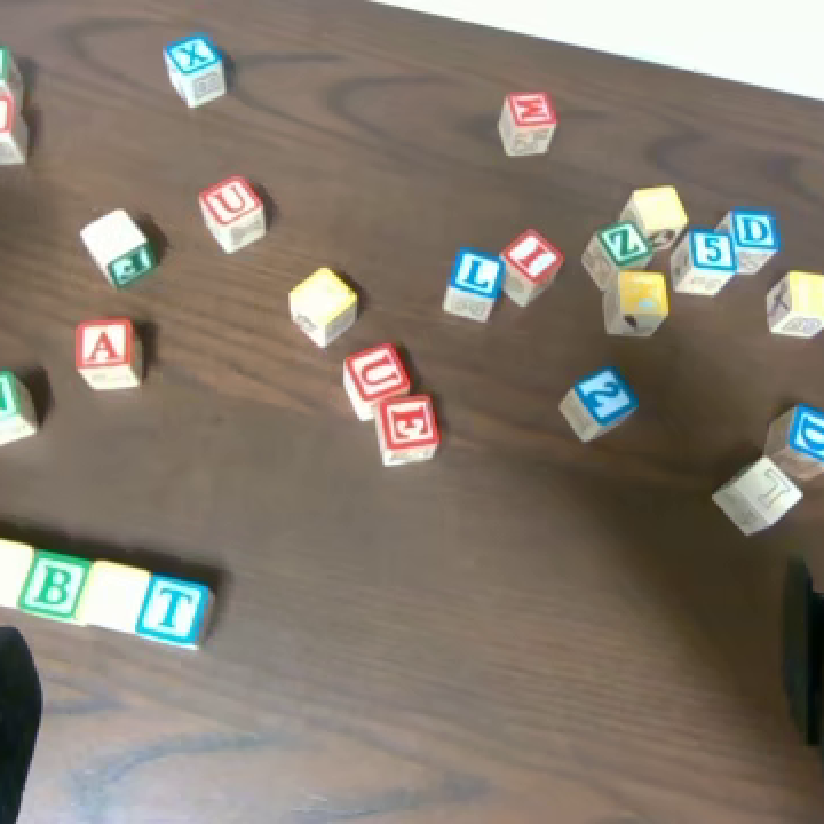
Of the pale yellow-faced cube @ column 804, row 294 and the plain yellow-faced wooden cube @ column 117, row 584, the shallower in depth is the plain yellow-faced wooden cube.
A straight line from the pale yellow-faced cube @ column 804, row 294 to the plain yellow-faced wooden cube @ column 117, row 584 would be eighteen inches long.
